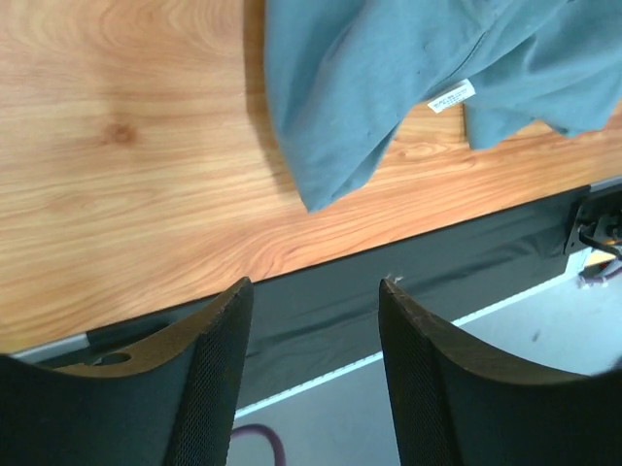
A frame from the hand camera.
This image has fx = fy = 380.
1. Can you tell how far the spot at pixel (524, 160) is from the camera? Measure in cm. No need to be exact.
34 centimetres
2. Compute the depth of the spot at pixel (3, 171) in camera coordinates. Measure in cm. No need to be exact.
18 centimetres
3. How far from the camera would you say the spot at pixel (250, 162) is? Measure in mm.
233 millimetres
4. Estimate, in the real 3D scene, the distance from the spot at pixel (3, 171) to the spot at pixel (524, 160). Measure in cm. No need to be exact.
38 centimetres
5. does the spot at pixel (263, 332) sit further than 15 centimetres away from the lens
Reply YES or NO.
YES
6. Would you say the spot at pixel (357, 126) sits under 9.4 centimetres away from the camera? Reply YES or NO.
NO
